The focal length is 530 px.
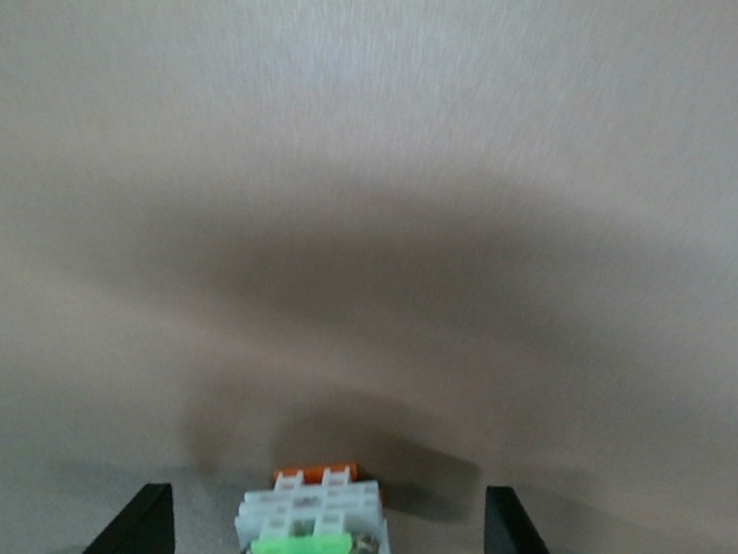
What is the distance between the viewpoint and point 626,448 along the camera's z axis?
0.483 feet

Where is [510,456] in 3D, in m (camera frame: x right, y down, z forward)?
(0.040, 0.051, 0.149)

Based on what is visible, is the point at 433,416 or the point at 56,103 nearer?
the point at 56,103

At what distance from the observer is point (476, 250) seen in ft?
0.431

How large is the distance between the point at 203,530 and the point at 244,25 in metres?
0.143

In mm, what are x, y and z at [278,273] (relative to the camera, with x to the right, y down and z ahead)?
(-23, -1, 134)

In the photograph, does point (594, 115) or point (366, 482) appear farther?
point (366, 482)

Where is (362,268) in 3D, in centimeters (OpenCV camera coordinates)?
(-0.2, -0.2, 13.3)

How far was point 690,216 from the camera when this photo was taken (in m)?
0.128

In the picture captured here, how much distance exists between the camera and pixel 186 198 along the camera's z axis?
5.11 inches

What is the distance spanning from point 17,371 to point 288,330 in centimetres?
7.9

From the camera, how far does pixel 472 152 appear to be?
0.408 feet

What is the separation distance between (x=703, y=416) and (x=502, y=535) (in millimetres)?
66

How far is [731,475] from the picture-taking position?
0.149 metres

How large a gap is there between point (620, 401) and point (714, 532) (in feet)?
0.185

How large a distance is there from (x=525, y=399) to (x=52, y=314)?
0.427 feet

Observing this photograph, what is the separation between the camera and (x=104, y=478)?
0.156 m

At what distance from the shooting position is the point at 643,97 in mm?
120

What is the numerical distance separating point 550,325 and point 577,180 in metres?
0.037

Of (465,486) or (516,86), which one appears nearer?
(516,86)

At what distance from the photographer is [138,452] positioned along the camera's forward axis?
15.2 centimetres
